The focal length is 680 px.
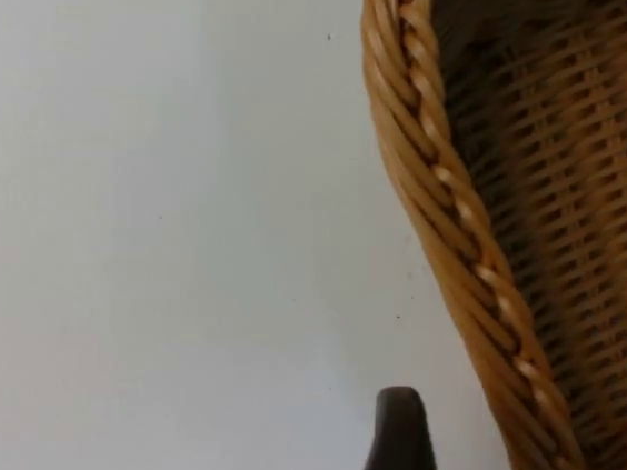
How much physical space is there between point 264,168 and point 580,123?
0.315 ft

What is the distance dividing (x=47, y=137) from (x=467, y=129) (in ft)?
0.381

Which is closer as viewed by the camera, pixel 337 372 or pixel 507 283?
pixel 507 283

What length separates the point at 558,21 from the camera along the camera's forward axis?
7.96 inches

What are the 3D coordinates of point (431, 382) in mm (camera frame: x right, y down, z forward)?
(36, 45, 206)

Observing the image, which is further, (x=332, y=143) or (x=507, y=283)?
(x=332, y=143)

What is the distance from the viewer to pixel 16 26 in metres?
0.181

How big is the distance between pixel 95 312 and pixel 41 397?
0.98 inches

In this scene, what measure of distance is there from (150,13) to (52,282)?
0.077m

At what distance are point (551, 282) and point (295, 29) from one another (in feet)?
0.352

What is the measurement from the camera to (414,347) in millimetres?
204

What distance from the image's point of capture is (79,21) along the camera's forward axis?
18.5 centimetres

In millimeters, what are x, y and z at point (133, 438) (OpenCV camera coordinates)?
(-48, 55, 185)

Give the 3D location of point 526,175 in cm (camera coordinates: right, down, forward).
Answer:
(6.3, -1.8, 20.3)

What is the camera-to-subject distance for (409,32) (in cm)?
15.0

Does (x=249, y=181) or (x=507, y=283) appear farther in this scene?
(x=249, y=181)

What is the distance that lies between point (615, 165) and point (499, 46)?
5.1 centimetres

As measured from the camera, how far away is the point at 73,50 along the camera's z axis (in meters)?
0.184

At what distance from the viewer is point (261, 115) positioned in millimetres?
196

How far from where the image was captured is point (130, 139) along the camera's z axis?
7.37 inches

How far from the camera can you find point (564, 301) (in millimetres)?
207
